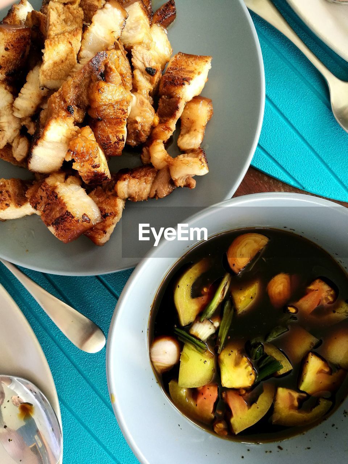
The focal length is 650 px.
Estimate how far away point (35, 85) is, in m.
0.40
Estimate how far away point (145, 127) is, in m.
0.40
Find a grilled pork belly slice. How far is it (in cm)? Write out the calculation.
Location: (61, 119)
Opposite edges: (36, 172), (102, 52)
Span in pixels = sqrt((102 - 36)**2 + (172 - 52)**2) = 137 px
Actual span ~ 8.1 cm
Distance = focal length * actual span / span in pixels = 650 * 8.1 / 137 = 38.4 cm
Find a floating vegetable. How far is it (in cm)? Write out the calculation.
Location: (185, 293)
Opposite edges: (183, 325), (196, 263)
Span in pixels = sqrt((196 - 183)**2 + (325 - 263)**2) = 63 px
Actual span ~ 3.7 cm
Distance = focal length * actual span / span in pixels = 650 * 3.7 / 63 = 38.2 cm
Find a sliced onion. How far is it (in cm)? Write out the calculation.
Location: (165, 353)
Opposite edges: (159, 373), (169, 336)
Span in pixels = sqrt((169 - 159)**2 + (373 - 336)**2) = 38 px
Actual span ~ 2.2 cm
Distance = focal length * actual span / span in pixels = 650 * 2.2 / 38 = 37.6 cm
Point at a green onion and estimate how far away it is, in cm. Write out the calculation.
Location: (224, 324)
Opposite edges: (218, 353), (230, 300)
Span in pixels = sqrt((230 - 218)**2 + (353 - 300)**2) = 54 px
Actual span ~ 3.2 cm
Distance = focal length * actual span / span in pixels = 650 * 3.2 / 54 = 38.5 cm
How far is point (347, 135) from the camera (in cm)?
43.0
